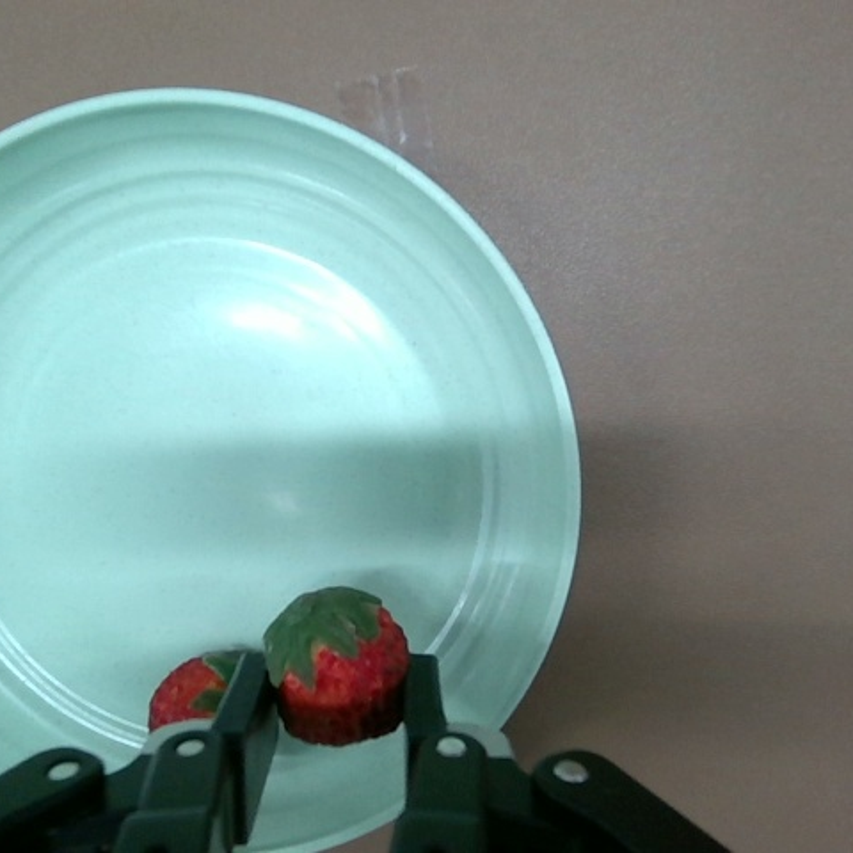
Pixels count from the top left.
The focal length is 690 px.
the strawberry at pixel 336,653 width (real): 3.0 centimetres
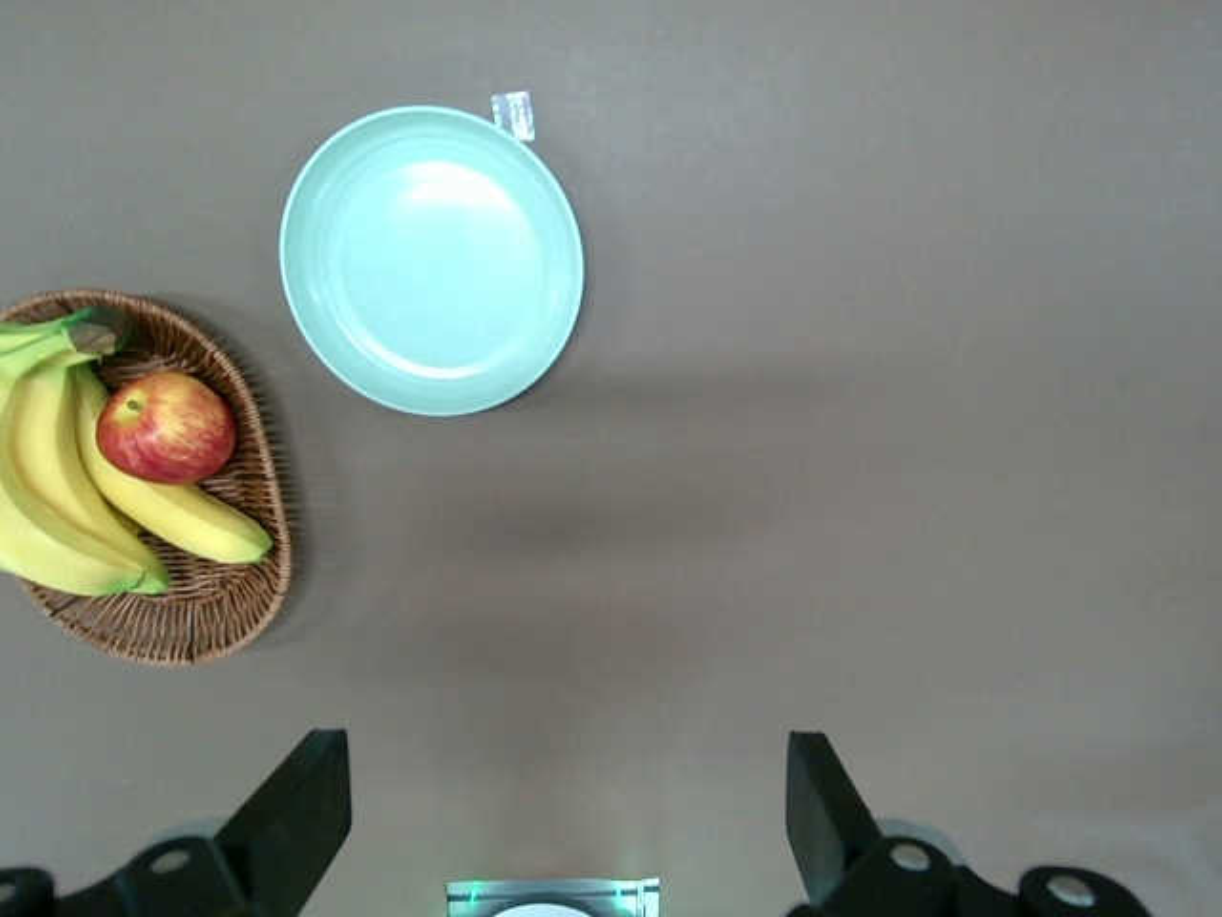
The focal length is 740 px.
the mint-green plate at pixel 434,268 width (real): 19.7 centimetres
